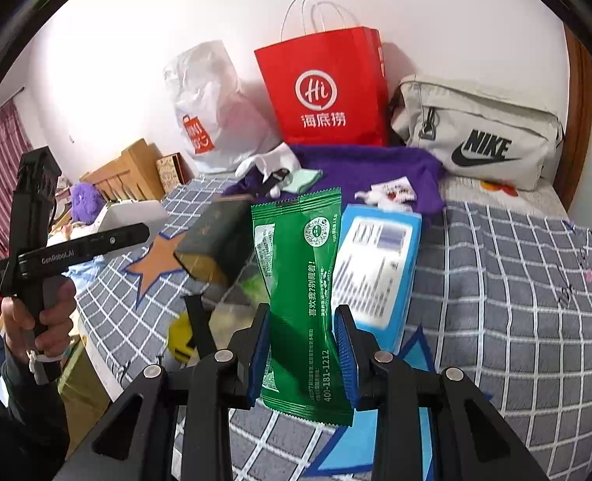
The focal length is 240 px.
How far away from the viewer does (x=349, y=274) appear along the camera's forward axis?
0.205 metres

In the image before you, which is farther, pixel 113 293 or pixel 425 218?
pixel 113 293

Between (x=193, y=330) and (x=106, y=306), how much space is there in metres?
0.263

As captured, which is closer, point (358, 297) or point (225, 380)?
point (225, 380)

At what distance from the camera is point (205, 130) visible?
1.518 feet

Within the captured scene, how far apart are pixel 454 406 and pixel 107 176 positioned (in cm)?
166.0

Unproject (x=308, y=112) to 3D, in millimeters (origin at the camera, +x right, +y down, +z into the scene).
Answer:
(23, -262, 438)

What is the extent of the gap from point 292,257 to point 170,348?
202mm

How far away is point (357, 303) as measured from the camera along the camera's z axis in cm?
18.2

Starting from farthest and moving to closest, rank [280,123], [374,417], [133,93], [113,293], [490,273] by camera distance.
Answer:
[133,93] → [280,123] → [113,293] → [490,273] → [374,417]

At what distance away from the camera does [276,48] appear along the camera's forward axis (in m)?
0.354

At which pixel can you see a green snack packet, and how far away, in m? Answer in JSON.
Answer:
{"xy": [299, 289], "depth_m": 0.108}

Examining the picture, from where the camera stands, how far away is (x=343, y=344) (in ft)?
0.302

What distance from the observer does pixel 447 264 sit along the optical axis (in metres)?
0.244

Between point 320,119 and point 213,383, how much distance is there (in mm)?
480

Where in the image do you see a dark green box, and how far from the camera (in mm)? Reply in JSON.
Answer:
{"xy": [217, 234], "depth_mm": 288}

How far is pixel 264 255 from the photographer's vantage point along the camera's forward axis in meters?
0.123

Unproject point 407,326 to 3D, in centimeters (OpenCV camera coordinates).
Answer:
(11.1, 8.5, 20.9)

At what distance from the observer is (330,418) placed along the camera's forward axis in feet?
0.288

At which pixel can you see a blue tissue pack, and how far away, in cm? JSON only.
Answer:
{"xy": [377, 269], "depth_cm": 20.0}
